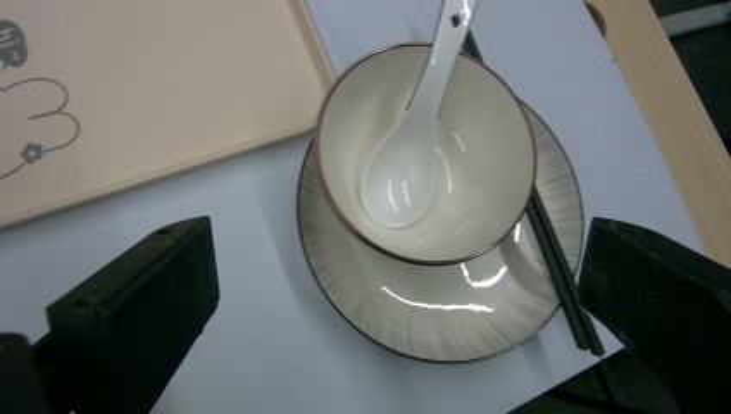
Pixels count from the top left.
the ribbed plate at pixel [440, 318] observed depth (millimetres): 233
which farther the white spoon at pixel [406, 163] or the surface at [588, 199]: surface at [588, 199]
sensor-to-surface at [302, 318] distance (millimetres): 230
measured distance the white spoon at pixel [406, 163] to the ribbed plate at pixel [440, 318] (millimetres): 99
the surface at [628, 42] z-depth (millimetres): 339
